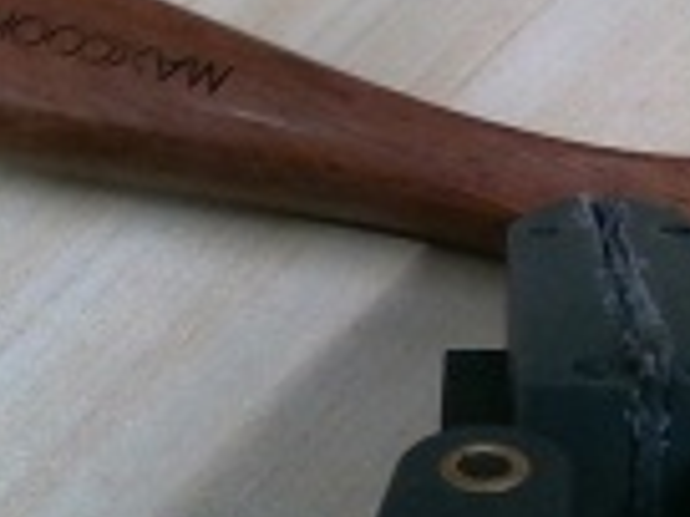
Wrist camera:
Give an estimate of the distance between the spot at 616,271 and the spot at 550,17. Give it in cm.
Somewhere around 5.6 centimeters.

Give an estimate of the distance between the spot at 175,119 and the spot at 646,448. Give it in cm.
Somewhere around 6.0 centimeters.

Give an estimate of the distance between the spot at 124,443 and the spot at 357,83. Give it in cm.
Somewhere around 4.3 centimeters.

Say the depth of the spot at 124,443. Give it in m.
Depth: 0.115 meters.

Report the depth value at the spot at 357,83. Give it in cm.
Roughly 11.4 centimeters.

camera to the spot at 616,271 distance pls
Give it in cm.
It's about 8.4 centimeters away.

